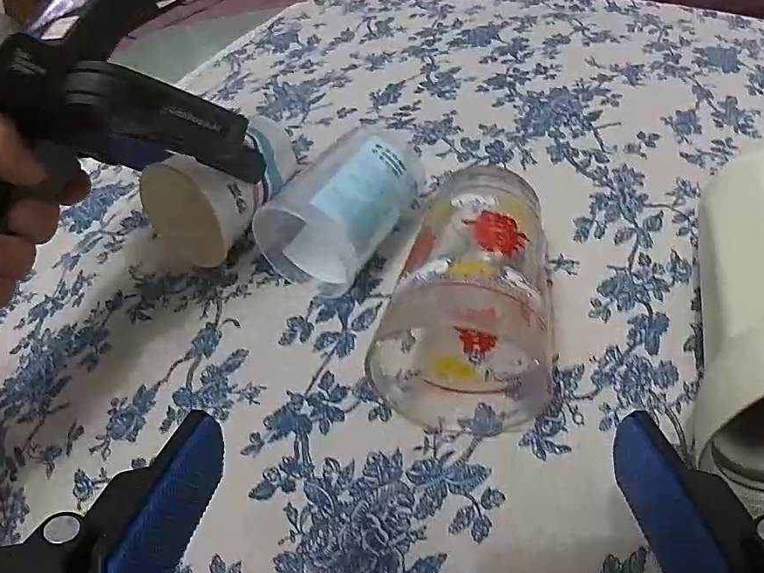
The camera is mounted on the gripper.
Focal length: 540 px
Query: The frosted plastic cup at 331,216: how wide? Tell me briefly.
Result: 5.2 centimetres or so.
Query: If you measured straight from the frosted plastic cup at 331,216 to the white paper cup at 201,208 with a ruler, what would you get? Tell me briefly.
Result: Around 8.9 centimetres, point to point.
Query: What would the frosted plastic cup at 331,216 measure tip to tip? Tell me briefly.
Result: Somewhere around 9.9 centimetres.
